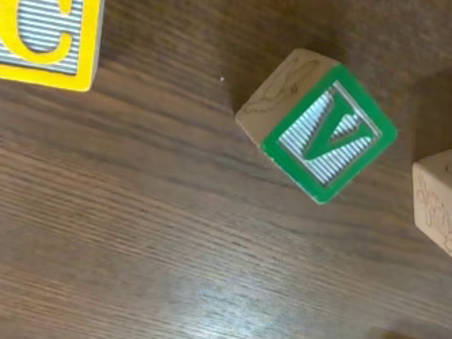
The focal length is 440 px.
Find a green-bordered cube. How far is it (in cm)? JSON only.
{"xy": [311, 117], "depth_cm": 11.9}
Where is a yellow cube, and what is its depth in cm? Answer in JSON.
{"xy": [30, 14], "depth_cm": 9.9}
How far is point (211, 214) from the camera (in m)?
0.164
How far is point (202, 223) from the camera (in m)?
0.165
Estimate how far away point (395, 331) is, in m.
0.206
